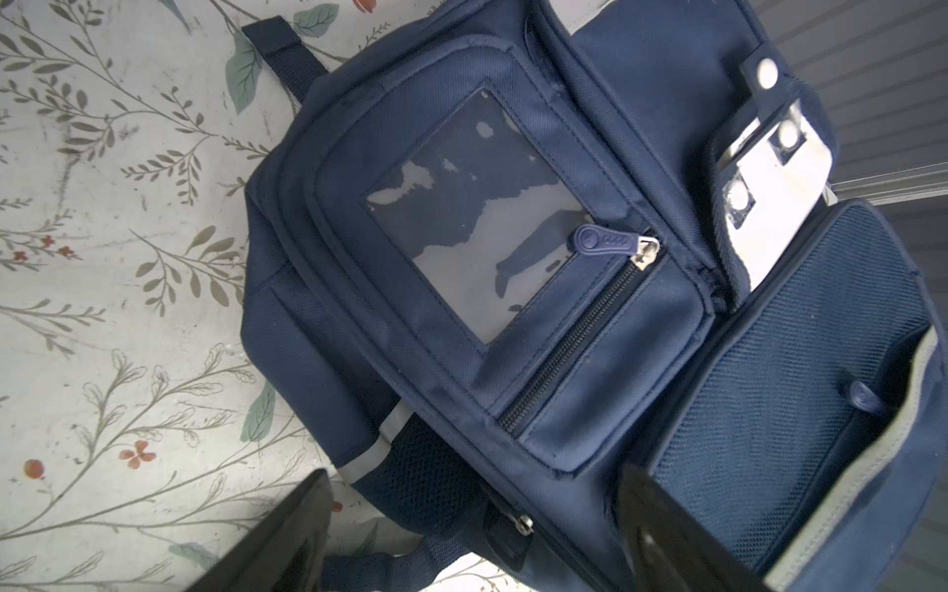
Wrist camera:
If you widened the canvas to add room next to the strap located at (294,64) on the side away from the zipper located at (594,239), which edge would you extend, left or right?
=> left
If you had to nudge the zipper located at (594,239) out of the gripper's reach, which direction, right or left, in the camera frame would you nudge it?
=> right
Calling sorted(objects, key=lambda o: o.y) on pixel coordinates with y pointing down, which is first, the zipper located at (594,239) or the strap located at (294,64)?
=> the strap
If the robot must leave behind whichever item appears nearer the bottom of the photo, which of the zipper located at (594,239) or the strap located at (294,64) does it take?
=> the strap
